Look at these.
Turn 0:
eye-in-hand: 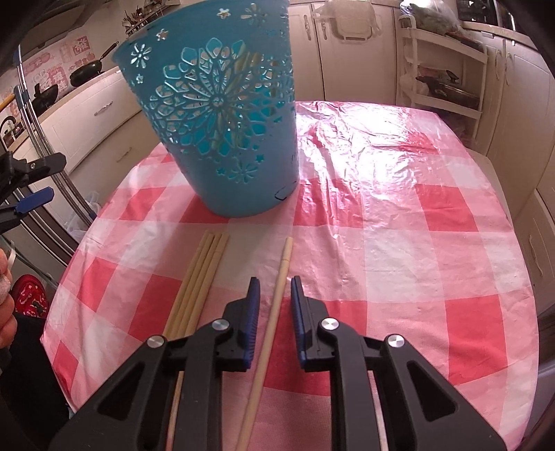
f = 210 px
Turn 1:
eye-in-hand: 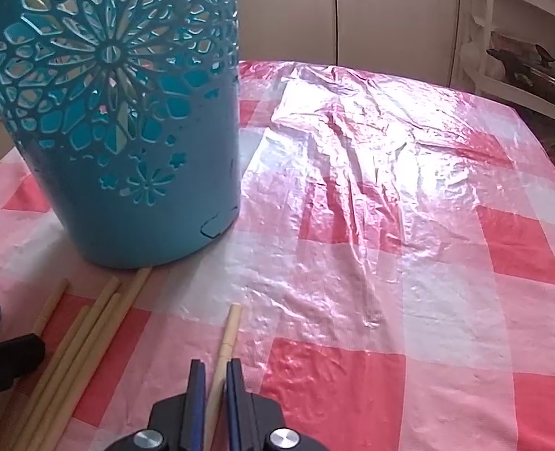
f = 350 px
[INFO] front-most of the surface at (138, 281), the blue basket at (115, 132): The blue basket at (115, 132)
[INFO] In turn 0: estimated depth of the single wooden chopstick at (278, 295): 12.1 cm
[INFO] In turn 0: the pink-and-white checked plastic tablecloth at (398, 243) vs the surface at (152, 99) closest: The surface at (152, 99)
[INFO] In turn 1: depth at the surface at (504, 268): 15.4 cm
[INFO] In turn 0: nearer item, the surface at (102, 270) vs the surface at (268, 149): The surface at (268, 149)
